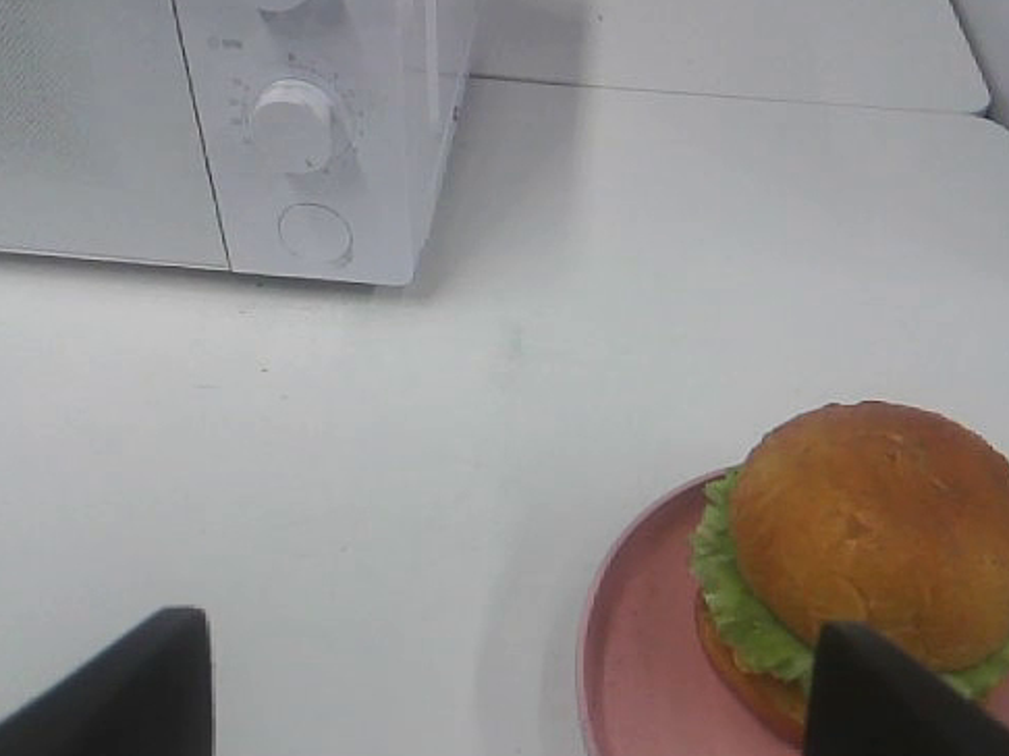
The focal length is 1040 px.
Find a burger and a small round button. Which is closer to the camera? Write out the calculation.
Burger: pixel (879, 516), depth ≈ 31.3 cm
Small round button: pixel (316, 235), depth ≈ 49.5 cm
Compare the depths: 31.3 < 49.5
Closer: burger
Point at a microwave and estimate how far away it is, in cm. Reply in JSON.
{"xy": [233, 113], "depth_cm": 44.9}
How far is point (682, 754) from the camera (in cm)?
36.1
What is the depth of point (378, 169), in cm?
46.5
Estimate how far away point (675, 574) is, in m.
0.406
